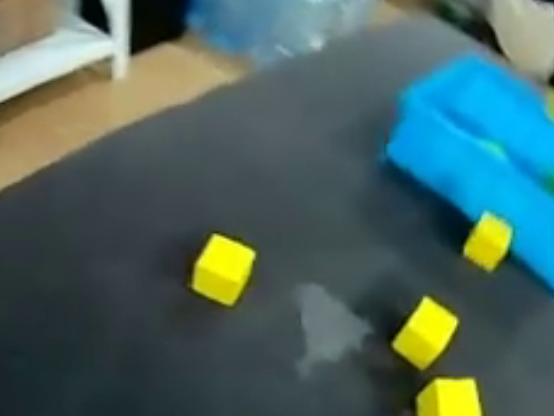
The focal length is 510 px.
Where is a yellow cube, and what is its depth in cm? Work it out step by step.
Position in the image: (224, 266)
Edge pixels: (208, 298), (236, 241)
Size in the image = sqrt((236 - 208)^2 + (298 - 241)^2) = 64 px
Physical size ≈ 4.3 cm
Depth = focal length * physical size / size in the image = 510 * 4.3 / 64 = 34.3 cm
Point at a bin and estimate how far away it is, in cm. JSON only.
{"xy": [484, 115], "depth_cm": 50.4}
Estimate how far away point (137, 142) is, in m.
0.443
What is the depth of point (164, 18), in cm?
174.8
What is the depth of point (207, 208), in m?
0.405
